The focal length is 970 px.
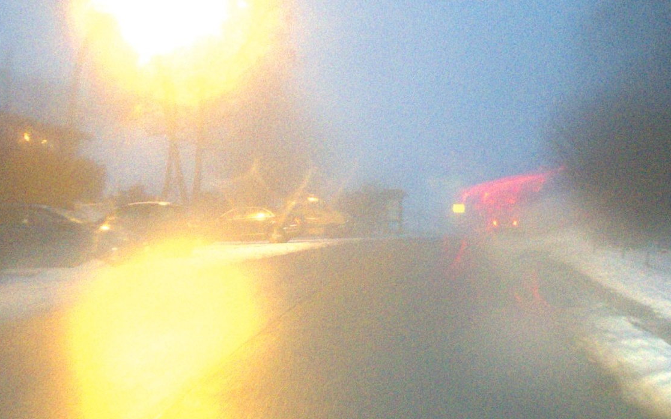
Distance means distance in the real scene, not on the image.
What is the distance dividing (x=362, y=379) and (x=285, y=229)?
1199 inches

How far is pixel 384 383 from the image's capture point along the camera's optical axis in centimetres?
819

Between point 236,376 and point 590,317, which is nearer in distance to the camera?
point 236,376

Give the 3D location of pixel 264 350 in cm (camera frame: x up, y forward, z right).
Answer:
(-137, 997, -72)

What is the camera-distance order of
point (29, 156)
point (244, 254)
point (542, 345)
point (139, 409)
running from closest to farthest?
point (139, 409), point (542, 345), point (244, 254), point (29, 156)

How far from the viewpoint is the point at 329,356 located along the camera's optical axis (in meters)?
9.51

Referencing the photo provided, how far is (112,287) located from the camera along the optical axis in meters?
16.2

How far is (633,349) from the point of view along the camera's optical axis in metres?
9.03

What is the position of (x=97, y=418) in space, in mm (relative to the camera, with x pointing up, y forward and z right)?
(-1398, 6937, -1665)

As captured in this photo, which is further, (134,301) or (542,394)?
(134,301)

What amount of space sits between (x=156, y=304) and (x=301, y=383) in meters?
6.47

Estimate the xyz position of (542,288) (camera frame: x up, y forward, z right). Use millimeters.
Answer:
(-1244, 15930, 3432)

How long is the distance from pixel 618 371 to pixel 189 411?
3.96 metres

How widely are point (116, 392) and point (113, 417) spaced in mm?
852

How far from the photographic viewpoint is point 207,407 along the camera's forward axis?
7294 mm

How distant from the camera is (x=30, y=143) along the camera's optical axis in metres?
37.6

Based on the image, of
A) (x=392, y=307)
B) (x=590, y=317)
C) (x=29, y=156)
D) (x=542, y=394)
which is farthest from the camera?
(x=29, y=156)

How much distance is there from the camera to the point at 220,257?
25.5 metres

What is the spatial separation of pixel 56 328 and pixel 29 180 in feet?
56.2

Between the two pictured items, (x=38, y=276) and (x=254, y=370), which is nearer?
(x=254, y=370)

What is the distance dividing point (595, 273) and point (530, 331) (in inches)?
325

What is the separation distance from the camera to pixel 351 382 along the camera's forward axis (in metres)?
8.21

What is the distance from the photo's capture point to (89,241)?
65.7 ft
